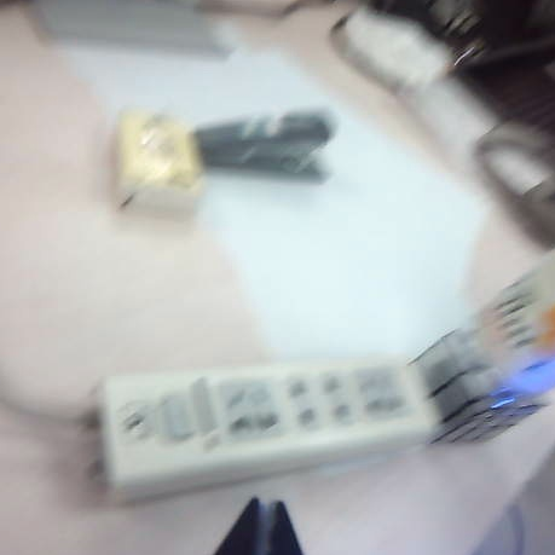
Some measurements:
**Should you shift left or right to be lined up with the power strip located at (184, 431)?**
left

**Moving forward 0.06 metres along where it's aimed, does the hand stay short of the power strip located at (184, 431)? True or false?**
true

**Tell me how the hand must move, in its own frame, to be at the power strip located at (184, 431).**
left 0.058 metres, down 0.112 metres, forward 0.137 metres

